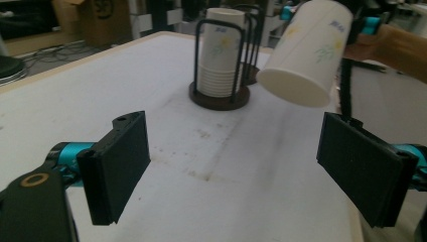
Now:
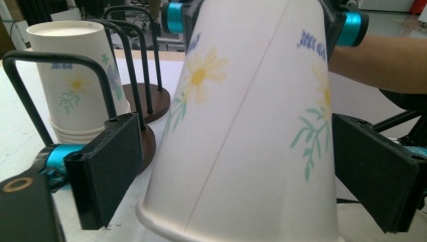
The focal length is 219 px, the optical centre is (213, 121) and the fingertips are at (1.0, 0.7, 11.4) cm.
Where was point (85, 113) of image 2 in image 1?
[222, 60]
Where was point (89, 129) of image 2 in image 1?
[222, 70]
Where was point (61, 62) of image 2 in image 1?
[224, 27]
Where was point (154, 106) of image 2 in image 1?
[250, 75]
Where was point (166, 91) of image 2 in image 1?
[257, 69]
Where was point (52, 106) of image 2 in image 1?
[205, 53]
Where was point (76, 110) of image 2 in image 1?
[218, 57]
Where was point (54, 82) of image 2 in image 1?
[213, 38]
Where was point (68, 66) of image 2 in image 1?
[224, 30]
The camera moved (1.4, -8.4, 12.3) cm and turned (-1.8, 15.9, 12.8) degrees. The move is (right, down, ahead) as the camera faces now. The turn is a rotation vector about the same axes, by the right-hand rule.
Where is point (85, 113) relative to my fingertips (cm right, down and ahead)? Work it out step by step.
Same point in image 1: (222, 60)
Lens distortion: small
Without the rotation = (222, 60) rotated by (1.8, -15.9, -12.8) degrees = (145, 57)
Shift in x = 145 - 85 = 60 px
Pixels from centre = 145 - 213 = -68 px
Depth = (focal length * move right - pixels from centre * move ahead) / shift = (219 * 1.4 - (-68) * 12.3) / 60 = (306.6 - (-836.4)) / 60 = 1143 / 60 = 19.1 cm
Right of the camera = (x - centre x) * depth / focal length = (85 - 213) * 19.1 / 219 = -11.2 cm
Down from the camera = (y - centre y) * depth / focal length = (113 - 121) * 19.1 / 219 = -0.7 cm
Offset = (right, down, depth) - fingertips = (-11.2, -0.7, 19.1) - (1.0, 0.7, 11.4) = (-12.2, -1.4, 7.7) cm
Between the fingers? no
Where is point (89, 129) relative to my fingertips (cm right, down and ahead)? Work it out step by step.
Same point in image 1: (222, 70)
Lens distortion: small
Without the rotation = (222, 70) rotated by (1.8, -15.9, -12.8) degrees = (148, 67)
Shift in y = 67 - 129 = -62 px
Pixels from centre = 67 - 121 = -54 px
Depth = (focal length * move down - pixels from centre * move ahead) / shift = (219 * (-8.4) - (-54) * 12.3) / (-62) = (-1839.6 - (-664.2)) / (-62) = -1175.4 / (-62) = 19.0 cm
Right of the camera = (x - centre x) * depth / focal length = (89 - 213) * 19.0 / 219 = -10.8 cm
Down from the camera = (y - centre y) * depth / focal length = (129 - 121) * 19.0 / 219 = 0.7 cm
Offset = (right, down, depth) - fingertips = (-10.8, 0.7, 19.0) - (1.0, 0.7, 11.4) = (-11.8, 0.0, 7.6) cm
Between the fingers? no
